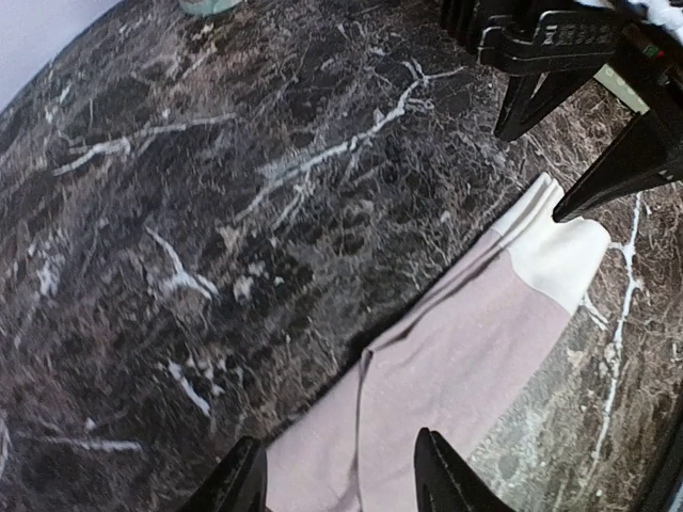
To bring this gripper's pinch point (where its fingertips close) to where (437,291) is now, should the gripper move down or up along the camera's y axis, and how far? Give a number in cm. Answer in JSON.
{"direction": "up", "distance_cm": 3.4}

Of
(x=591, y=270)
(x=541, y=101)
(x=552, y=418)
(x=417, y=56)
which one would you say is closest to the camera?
(x=541, y=101)

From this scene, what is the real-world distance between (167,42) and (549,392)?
16.89 inches

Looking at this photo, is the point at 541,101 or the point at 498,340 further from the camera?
the point at 498,340

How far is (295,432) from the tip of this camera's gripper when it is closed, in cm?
10.9

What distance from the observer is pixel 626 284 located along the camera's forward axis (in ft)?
0.715

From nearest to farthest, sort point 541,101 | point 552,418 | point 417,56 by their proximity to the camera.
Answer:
point 541,101
point 552,418
point 417,56

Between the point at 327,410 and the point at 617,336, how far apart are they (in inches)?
8.39

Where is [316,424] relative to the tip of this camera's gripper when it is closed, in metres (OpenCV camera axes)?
(-0.011, 0.038, 0.097)

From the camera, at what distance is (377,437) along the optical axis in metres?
0.188

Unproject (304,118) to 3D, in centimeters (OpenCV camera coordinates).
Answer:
(-2.0, -10.1, 25.4)

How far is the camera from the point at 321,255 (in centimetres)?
22.4

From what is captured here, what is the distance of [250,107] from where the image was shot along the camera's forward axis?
0.258 m

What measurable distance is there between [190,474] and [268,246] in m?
0.151

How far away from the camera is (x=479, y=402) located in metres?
0.192

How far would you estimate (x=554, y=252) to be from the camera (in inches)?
8.84

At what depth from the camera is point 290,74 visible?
269 mm

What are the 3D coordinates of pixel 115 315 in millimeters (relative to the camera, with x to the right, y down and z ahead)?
(-143, 38, 211)

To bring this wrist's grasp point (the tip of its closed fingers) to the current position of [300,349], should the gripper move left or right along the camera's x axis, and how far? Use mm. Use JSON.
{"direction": "left", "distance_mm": 21}

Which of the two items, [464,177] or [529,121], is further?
[464,177]

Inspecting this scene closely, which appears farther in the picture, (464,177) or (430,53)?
(430,53)

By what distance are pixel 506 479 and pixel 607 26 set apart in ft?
0.771

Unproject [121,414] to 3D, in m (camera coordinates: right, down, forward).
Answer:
(-0.135, 0.100, 0.193)

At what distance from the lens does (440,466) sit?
7.0 cm

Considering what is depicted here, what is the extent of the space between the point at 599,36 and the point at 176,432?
26.7cm

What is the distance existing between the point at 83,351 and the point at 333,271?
0.179m

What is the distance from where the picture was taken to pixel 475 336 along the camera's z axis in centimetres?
20.2
